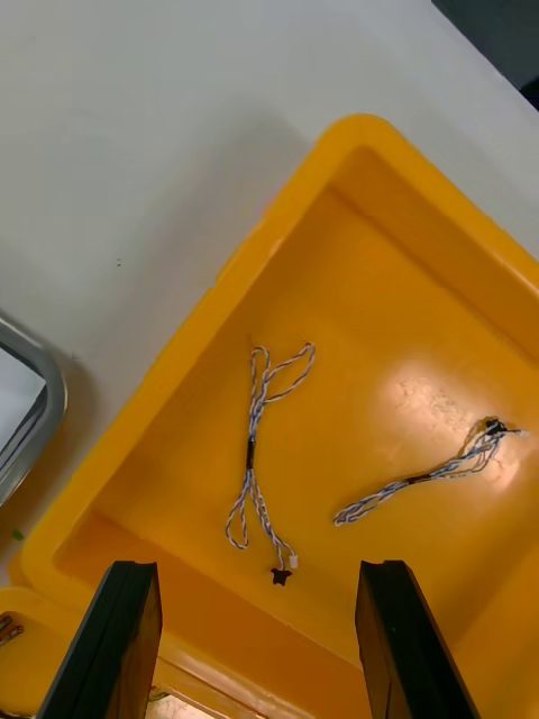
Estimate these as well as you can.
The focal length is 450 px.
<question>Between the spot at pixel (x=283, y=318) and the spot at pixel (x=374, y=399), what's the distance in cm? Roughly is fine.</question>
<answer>about 9 centimetres</answer>
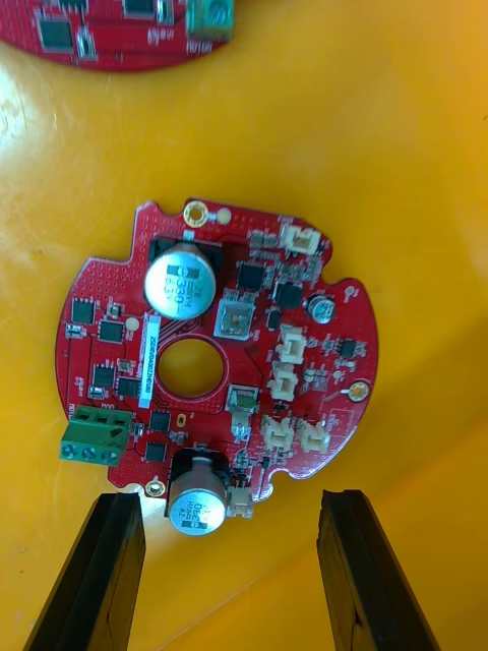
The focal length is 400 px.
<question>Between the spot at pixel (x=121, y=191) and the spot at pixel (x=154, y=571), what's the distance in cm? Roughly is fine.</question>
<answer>about 13 centimetres</answer>
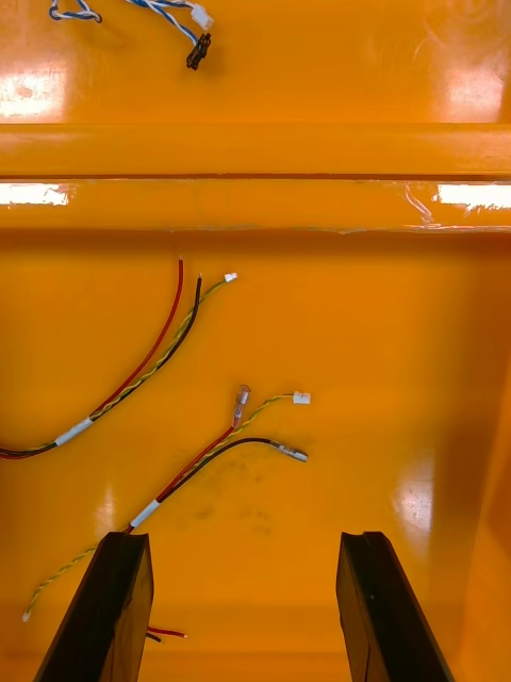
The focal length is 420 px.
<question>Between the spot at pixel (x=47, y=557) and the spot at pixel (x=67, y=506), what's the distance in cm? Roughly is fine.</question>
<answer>about 4 centimetres</answer>
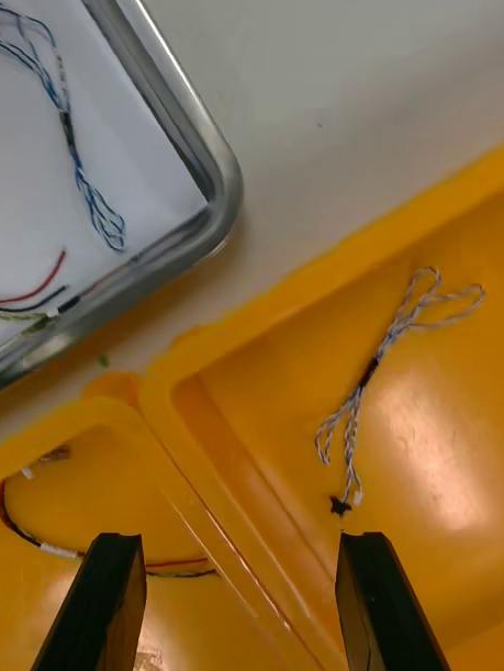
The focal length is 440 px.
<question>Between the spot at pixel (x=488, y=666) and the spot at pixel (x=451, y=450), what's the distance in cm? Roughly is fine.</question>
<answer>about 17 centimetres</answer>
